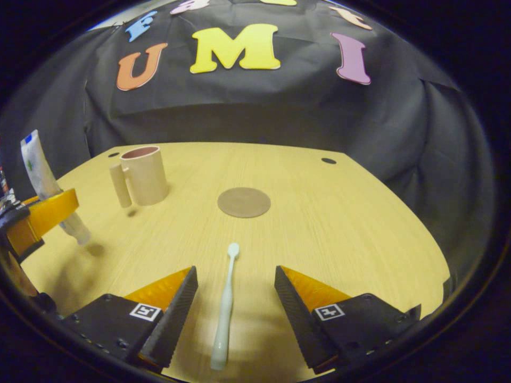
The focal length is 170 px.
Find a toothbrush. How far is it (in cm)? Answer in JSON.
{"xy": [224, 309], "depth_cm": 13.4}
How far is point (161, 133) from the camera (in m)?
0.629
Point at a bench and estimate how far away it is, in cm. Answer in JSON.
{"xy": [348, 223], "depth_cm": 24.5}
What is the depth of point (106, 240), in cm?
20.7
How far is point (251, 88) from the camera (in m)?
0.489
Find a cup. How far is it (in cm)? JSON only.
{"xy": [145, 174], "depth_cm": 26.4}
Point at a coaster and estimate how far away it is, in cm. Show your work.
Pixel: (244, 202)
Opposite edges: (217, 202), (270, 202)
Size in pixels = 270 - 217 = 53 px
Physical size ≈ 9.6 cm
Depth = focal length × physical size / size in pixels = 170 × 9.6 / 53 = 30.8 cm
